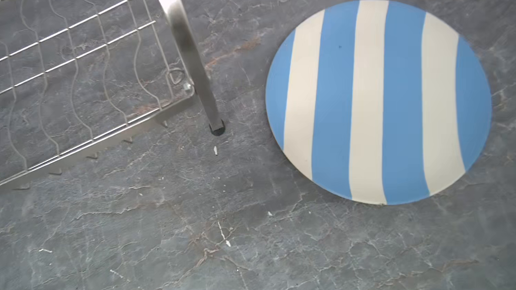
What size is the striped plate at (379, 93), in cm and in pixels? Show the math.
Actual size ~ 20.2 cm
Opposite edges: (349, 198), (408, 5)
Apparent size = sqrt((408 - 349)**2 + (198 - 5)**2) = 202 px
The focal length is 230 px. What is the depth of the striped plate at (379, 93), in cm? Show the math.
Distance = focal length * actual size / apparent size = 230 * 20.2 / 202 = 23.0 cm
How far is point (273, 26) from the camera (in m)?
0.27
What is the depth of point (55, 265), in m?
0.24
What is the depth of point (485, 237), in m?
0.20
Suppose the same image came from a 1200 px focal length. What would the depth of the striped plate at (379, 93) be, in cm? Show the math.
Distance = focal length * actual size / apparent size = 1200 * 20.2 / 202 = 120.0 cm
